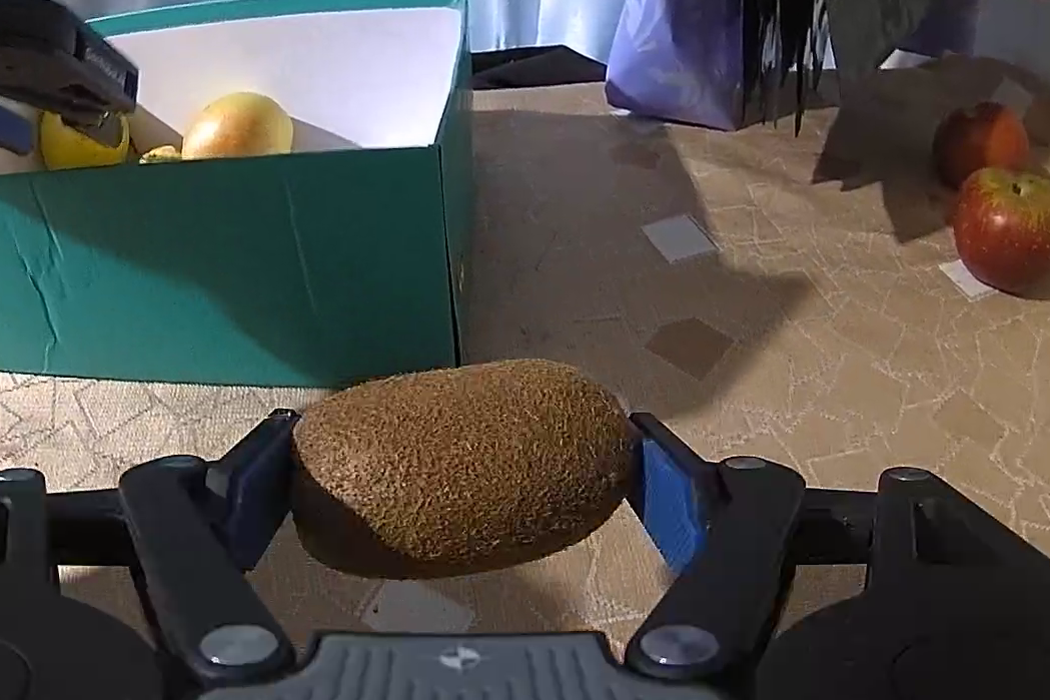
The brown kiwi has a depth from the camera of eleven centimetres.
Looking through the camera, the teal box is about twenty-seven centimetres away.
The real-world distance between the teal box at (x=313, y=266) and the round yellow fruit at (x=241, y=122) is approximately seventeen centimetres.
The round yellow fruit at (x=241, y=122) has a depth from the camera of forty-one centimetres.
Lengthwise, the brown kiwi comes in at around six centimetres.
